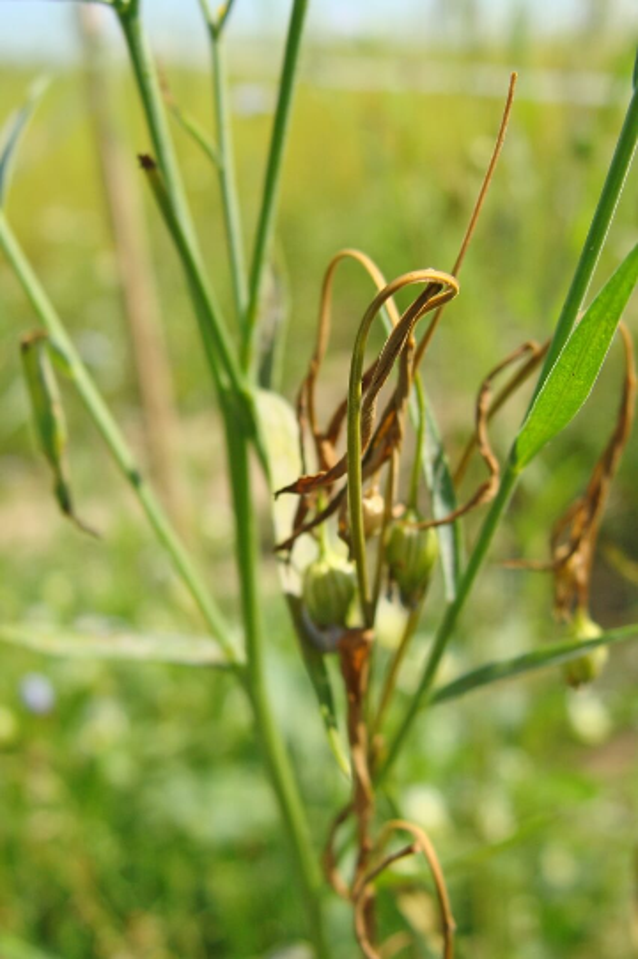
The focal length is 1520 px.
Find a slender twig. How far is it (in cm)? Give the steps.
Location: (240, 470)
Opposite edges: (126, 9), (325, 952)
Apparent span = √((325 - 126)² + (952 - 9)²) = 964 px
Real span ≈ 10.1 cm
Distance from the camera = focal length × real span / apparent span = 1520 × 10.1 / 964 = 15.9 cm
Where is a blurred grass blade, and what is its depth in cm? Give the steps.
Location: (282, 522)
Opposite edges: (264, 390), (346, 773)
Apparent span = √((346 - 264)² + (773 - 390)²) = 392 px
Real span ≈ 3.9 cm
Distance from the camera = focal length × real span / apparent span = 1520 × 3.9 / 392 = 15.1 cm
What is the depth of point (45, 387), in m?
0.17
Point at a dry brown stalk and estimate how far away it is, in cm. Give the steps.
Location: (472, 218)
Opposite edges: (415, 367), (514, 73)
Apparent span = √((514 - 415)² + (367 - 73)²) = 310 px
Real span ≈ 2.8 cm
Distance from the camera = focal length × real span / apparent span = 1520 × 2.8 / 310 = 13.7 cm
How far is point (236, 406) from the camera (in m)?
0.16
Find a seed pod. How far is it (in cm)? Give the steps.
Location: (48, 417)
Opposite edges: (32, 334), (84, 530)
Apparent span = √((84 - 32)² + (530 - 334)²) = 203 px
Real span ≈ 2.2 cm
Distance from the camera = focal length × real span / apparent span = 1520 × 2.2 / 203 = 16.5 cm
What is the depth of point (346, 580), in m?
0.15
